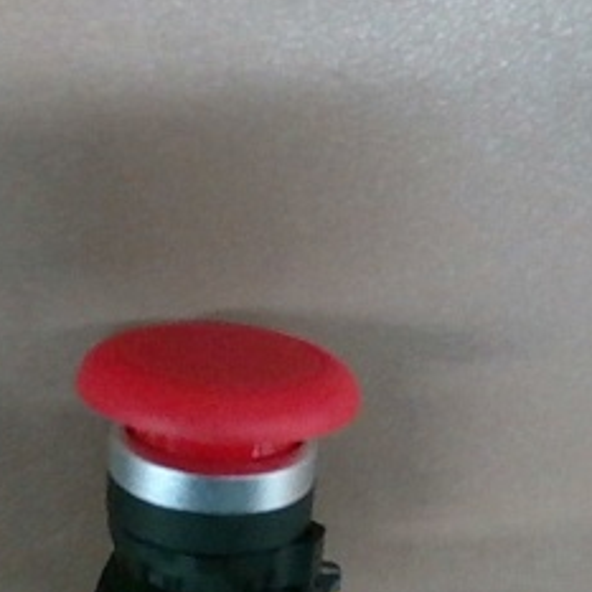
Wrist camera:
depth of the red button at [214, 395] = 5 inches.
